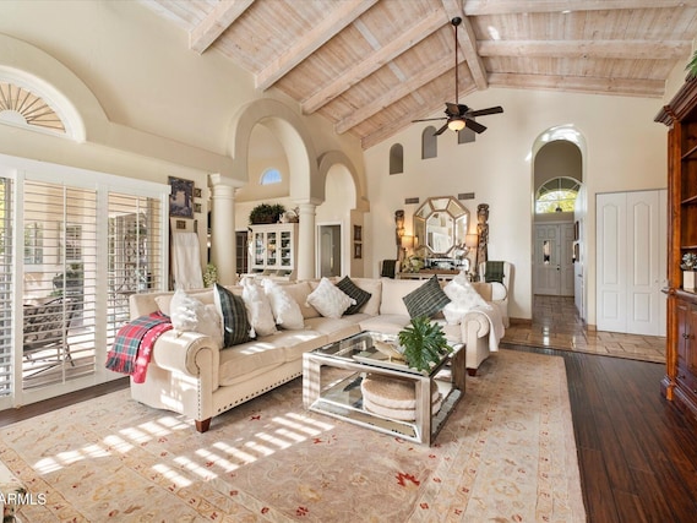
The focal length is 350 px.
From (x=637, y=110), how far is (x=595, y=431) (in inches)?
208

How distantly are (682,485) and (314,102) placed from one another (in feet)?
19.8

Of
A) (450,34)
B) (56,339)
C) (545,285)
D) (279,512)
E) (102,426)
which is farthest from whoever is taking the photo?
(545,285)

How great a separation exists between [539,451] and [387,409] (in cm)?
94

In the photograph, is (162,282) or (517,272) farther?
(517,272)

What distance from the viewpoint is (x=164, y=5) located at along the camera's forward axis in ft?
12.1

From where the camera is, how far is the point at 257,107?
4927mm

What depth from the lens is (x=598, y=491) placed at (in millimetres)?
1763

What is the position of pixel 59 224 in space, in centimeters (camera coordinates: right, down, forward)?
(-250, -32, 303)

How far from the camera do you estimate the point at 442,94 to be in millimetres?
6620

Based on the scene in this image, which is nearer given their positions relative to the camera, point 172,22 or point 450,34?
point 172,22

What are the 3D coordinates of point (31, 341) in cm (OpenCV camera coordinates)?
(-262, 66, 289)

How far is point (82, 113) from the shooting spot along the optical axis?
308 centimetres

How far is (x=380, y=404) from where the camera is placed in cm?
238

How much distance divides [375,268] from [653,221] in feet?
15.8

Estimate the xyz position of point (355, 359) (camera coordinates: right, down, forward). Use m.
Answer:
(0.06, 0.72, 2.55)

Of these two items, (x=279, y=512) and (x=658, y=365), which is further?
(x=658, y=365)

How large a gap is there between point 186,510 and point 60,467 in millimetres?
931

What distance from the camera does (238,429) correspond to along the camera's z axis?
239 centimetres

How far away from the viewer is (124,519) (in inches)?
62.7

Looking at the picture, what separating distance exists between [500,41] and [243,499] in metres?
6.02

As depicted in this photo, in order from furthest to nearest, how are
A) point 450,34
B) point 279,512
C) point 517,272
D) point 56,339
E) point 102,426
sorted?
point 517,272 > point 450,34 > point 56,339 > point 102,426 > point 279,512

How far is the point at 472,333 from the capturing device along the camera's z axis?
3.33 metres
